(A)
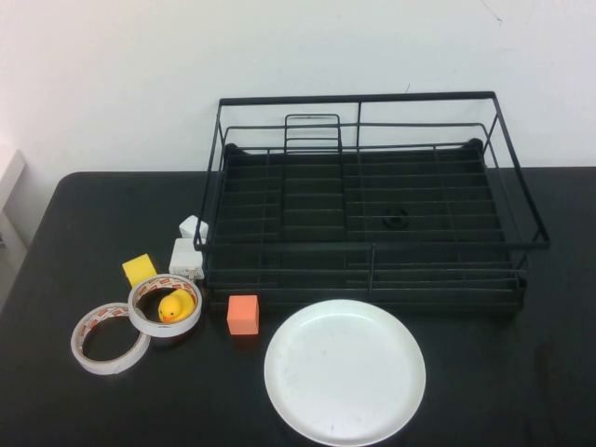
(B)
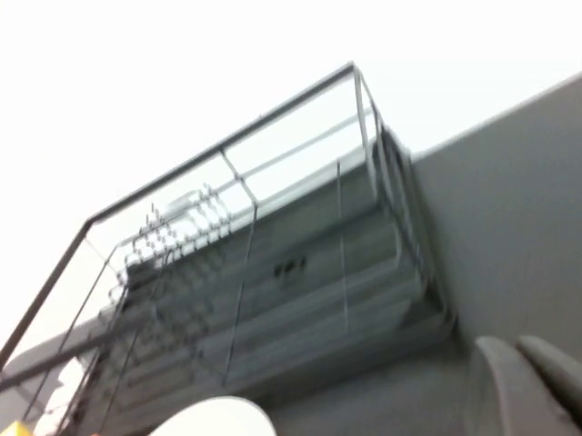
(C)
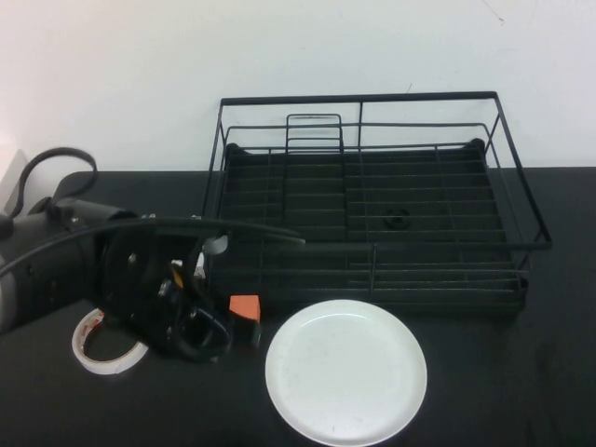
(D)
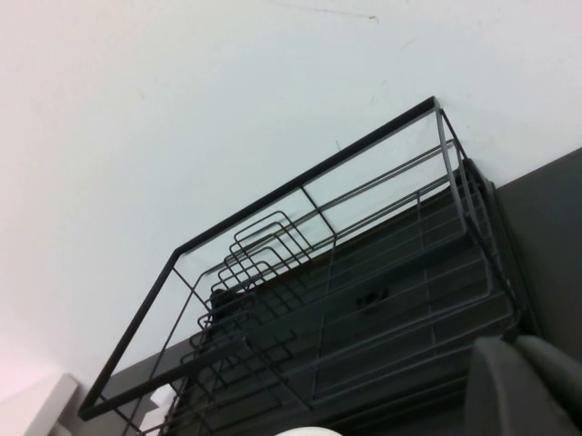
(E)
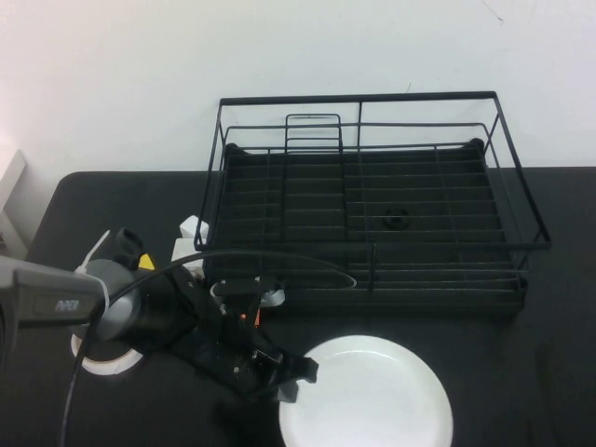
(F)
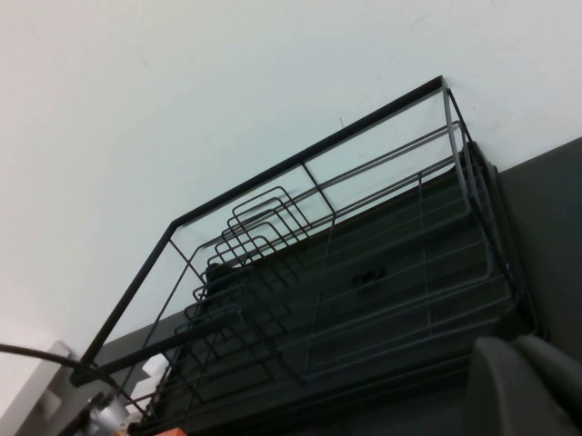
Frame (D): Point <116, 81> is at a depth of 66.4 cm.
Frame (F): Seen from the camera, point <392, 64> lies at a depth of 60.8 cm.
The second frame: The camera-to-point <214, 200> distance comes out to 71.5 cm.
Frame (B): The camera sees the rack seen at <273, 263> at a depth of 39.3 cm.
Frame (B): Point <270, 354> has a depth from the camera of 48.0 cm.
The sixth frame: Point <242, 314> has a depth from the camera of 46.1 cm.
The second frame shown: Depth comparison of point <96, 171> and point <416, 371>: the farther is point <96, 171>.
